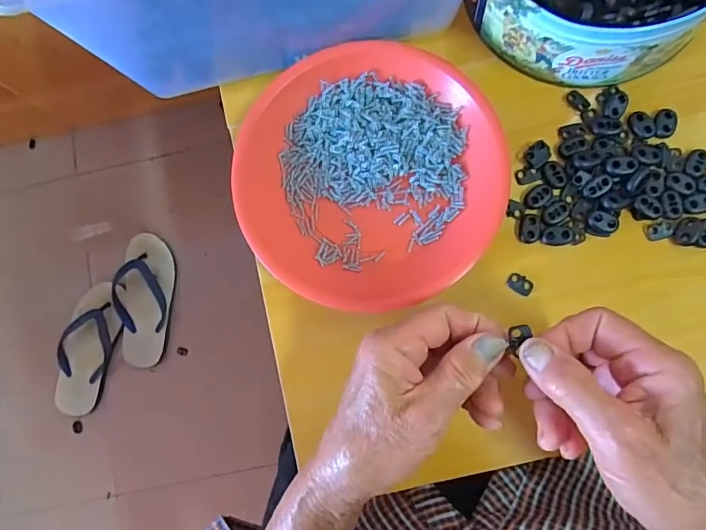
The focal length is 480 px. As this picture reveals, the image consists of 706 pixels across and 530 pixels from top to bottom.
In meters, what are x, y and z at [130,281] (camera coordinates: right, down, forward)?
(-0.404, 0.030, 0.868)

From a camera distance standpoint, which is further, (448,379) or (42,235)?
(42,235)

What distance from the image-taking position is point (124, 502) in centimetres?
84.6

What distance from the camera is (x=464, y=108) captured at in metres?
0.351

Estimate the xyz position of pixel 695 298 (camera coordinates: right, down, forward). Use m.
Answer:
(0.244, 0.024, 0.342)

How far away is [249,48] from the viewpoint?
0.361 m

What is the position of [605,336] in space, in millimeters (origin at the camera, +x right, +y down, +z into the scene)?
(132, 37, 251)

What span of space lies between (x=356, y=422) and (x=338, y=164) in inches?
7.64

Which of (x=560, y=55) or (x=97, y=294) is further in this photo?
(x=97, y=294)

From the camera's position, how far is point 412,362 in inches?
10.34

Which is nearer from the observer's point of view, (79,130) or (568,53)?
(568,53)

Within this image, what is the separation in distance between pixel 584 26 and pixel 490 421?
25.1 centimetres

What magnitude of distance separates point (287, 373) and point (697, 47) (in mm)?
391

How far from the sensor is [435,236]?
35.9cm

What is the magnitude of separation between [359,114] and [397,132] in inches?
1.27

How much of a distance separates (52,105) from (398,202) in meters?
0.735

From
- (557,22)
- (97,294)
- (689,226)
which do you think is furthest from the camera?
(97,294)

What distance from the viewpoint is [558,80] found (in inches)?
14.09

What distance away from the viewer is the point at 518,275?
353mm

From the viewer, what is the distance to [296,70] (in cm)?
36.0

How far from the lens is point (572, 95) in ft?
1.200

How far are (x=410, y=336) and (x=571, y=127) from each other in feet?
0.724

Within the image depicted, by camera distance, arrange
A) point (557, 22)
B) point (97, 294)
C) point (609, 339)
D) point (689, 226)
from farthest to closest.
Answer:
1. point (97, 294)
2. point (689, 226)
3. point (557, 22)
4. point (609, 339)
